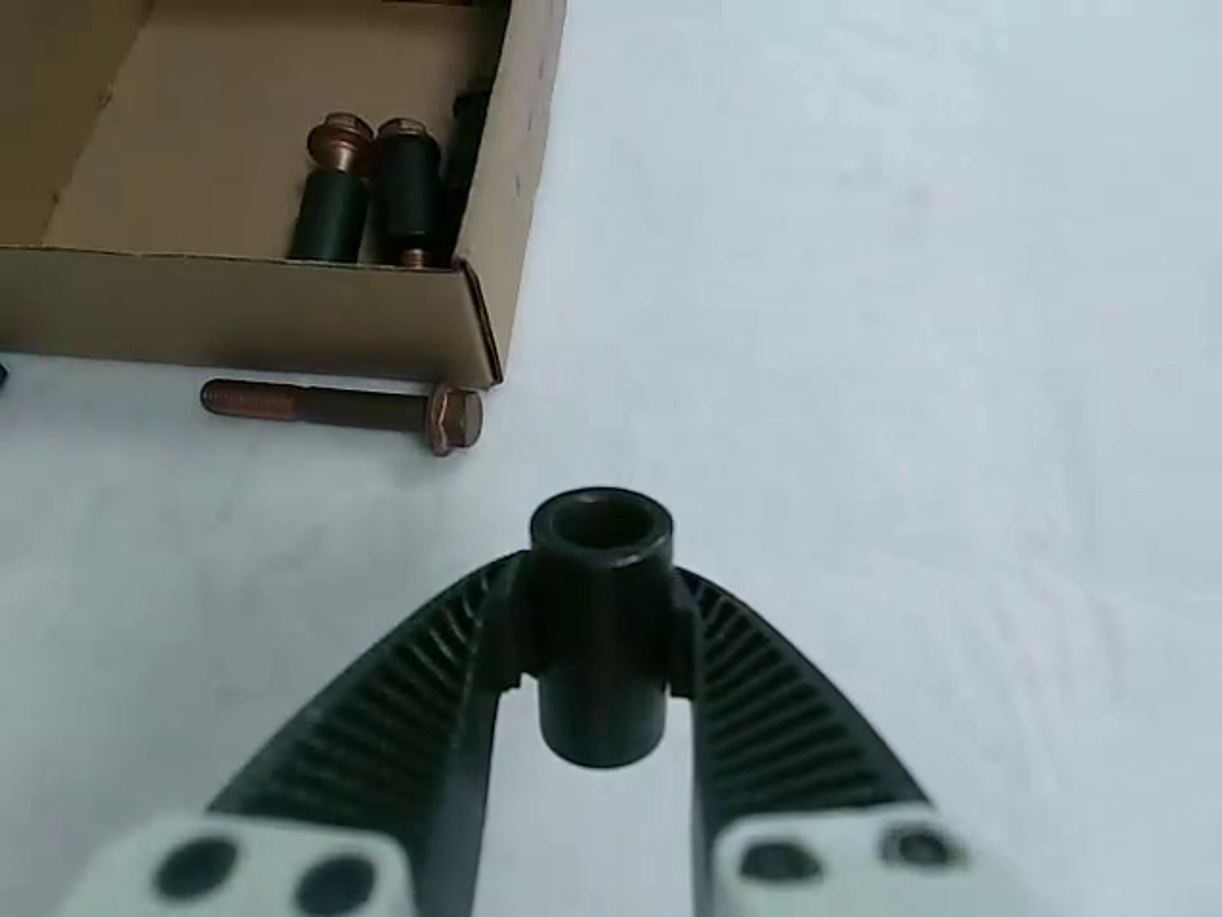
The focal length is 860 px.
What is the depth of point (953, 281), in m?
0.249
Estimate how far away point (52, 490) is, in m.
0.224
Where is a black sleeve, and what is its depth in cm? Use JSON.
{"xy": [598, 591], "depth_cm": 11.8}
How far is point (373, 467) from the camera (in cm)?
22.6
